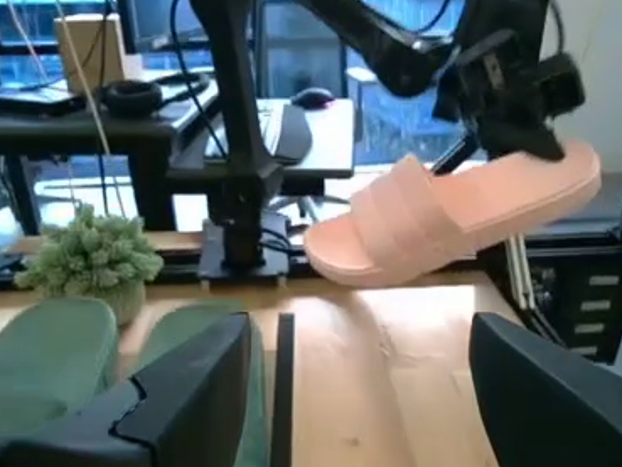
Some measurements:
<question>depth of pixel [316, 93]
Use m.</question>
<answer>Roughly 1.557 m from the viewpoint.</answer>
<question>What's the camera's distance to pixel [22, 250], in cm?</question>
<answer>I'd say 85.0 cm.</answer>
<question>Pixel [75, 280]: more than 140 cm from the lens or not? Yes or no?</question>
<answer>no</answer>
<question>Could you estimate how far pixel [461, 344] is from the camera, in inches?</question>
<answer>About 25.9 in from the camera.</answer>
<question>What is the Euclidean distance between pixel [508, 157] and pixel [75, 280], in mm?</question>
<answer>Approximately 480 mm.</answer>
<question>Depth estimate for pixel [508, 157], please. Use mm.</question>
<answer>Approximately 499 mm.</answer>
